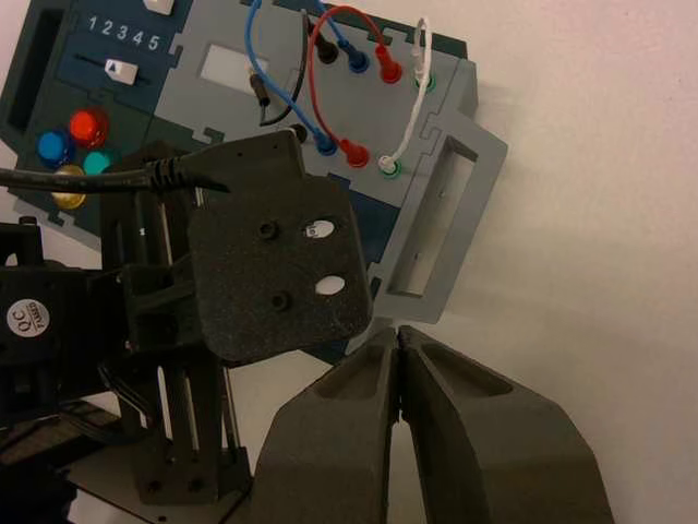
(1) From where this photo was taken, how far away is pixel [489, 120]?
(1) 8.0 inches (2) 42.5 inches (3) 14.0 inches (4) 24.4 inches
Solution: 3
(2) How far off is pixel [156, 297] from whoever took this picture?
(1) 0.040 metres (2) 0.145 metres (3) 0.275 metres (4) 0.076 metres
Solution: 2
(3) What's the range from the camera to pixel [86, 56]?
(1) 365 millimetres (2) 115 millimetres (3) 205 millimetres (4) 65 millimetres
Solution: 1
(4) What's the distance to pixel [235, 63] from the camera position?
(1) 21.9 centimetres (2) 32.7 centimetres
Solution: 2
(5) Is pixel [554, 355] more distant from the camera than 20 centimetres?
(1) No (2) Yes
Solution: 2
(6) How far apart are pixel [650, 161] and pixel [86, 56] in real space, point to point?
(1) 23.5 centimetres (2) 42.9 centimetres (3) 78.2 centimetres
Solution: 2
